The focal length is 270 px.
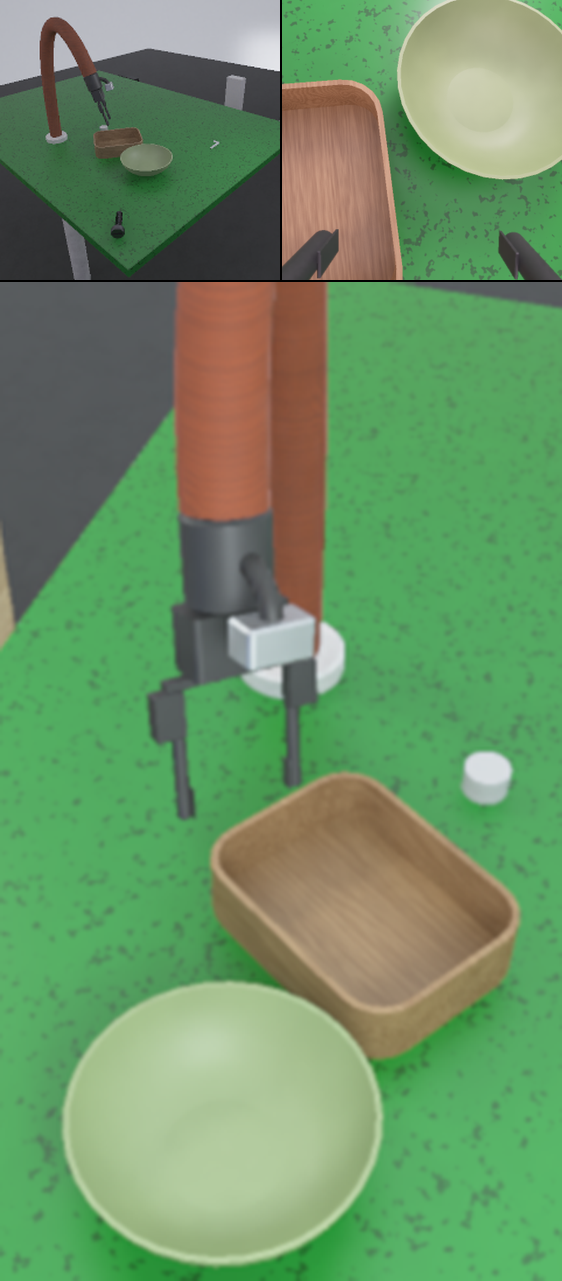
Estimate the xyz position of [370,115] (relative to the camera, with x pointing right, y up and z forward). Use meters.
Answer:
(-0.052, 0.025, 0.277)

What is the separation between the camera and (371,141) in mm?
271

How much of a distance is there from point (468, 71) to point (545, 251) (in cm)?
20.6

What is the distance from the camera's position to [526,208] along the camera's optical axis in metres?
0.276

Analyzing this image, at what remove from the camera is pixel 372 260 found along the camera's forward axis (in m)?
0.245

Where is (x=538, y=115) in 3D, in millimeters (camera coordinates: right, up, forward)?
(126, 27, 288)

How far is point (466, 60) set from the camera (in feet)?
0.996

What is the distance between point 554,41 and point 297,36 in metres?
0.271

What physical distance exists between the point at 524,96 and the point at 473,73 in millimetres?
64

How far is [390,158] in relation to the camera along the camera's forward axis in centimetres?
27.2

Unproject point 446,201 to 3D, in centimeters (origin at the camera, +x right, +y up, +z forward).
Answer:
(2.5, -6.1, 26.8)

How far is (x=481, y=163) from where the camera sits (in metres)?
0.255

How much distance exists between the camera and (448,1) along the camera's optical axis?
10.35 inches

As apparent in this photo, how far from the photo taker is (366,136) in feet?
0.891

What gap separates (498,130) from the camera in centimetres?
28.9

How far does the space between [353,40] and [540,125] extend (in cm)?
22.2
